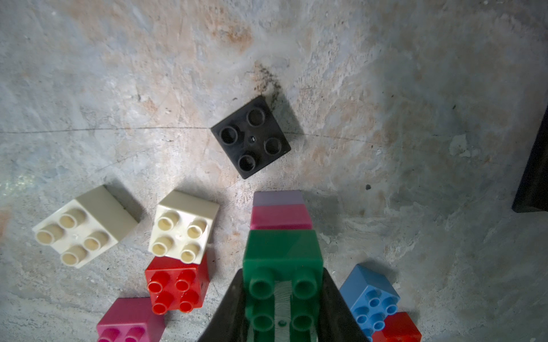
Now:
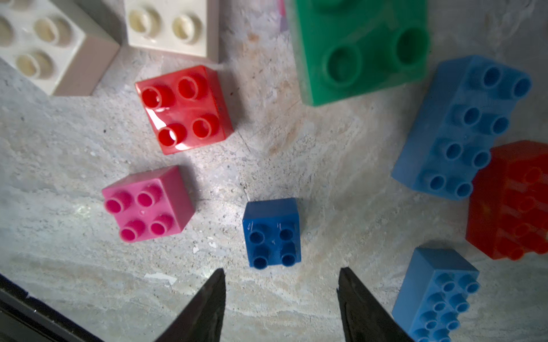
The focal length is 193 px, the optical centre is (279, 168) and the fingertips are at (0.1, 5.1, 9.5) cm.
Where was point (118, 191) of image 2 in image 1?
[110, 328]
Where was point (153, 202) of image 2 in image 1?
[136, 341]
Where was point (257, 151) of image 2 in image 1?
[223, 295]
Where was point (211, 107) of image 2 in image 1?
[195, 288]
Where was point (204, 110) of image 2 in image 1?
[190, 291]
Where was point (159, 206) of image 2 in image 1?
[139, 339]
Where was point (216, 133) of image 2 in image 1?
[195, 305]
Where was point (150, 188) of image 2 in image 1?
[137, 330]
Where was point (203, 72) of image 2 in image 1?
[195, 270]
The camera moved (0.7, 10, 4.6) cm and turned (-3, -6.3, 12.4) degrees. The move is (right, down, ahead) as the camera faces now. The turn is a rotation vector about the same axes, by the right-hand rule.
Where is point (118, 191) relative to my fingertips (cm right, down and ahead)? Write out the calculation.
In image 1: (110, 328)
Lens distortion: small, but non-square pixels can throw off triangulation
Depth ≈ 9.6 cm
Right of the camera = (x − centre x) × depth / focal length = (118 − 279) × 9.6 / 193 = -8.0 cm
Down from the camera = (y − centre y) × depth / focal length = (191 − 168) × 9.6 / 193 = 1.1 cm
Offset = (right, down, depth) − fingertips = (-8.0, 1.1, 9.6) − (0.1, 5.1, 9.5) = (-8.1, -4.0, 0.1) cm
Is that point where the fingertips would close? no
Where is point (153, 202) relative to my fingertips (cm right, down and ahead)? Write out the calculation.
In image 1: (136, 341)
Lens distortion: small, but non-square pixels can throw off triangulation
Depth ≈ 9.3 cm
Right of the camera = (x − centre x) × depth / focal length = (153 − 279) × 9.3 / 193 = -6.1 cm
Down from the camera = (y − centre y) × depth / focal length = (202 − 168) × 9.3 / 193 = 1.6 cm
Offset = (right, down, depth) − fingertips = (-6.1, 1.6, 9.3) − (0.1, 5.1, 9.5) = (-6.2, -3.5, -0.2) cm
Is that point where the fingertips would close? no
